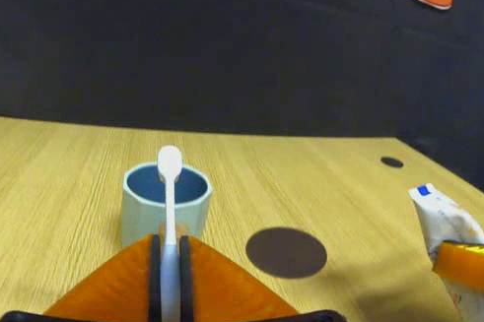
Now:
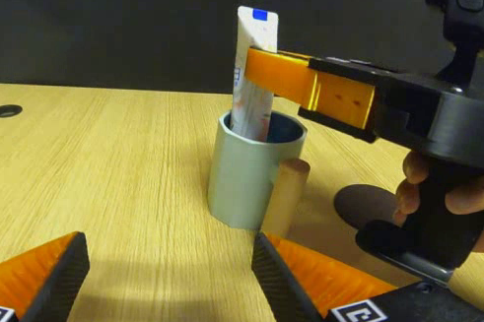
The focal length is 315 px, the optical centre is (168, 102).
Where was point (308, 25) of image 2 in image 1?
[245, 62]
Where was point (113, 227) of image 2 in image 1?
[29, 255]
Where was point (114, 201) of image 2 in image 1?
[34, 231]
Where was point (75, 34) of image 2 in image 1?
[23, 69]
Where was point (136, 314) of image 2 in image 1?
out of view
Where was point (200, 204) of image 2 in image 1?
[111, 241]
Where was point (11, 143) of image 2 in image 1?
out of view
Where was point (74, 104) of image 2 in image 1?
[18, 136]
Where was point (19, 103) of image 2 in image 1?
out of view
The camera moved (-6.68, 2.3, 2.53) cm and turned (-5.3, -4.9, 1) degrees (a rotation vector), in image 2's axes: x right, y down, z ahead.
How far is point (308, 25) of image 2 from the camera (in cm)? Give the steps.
Same point in image 1: (245, 62)
Lens distortion: too large to triangulate
Depth ≈ 57.7 cm
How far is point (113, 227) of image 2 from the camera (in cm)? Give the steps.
Same point in image 1: (29, 255)
Lens distortion: too large to triangulate
Depth ≈ 27.4 cm
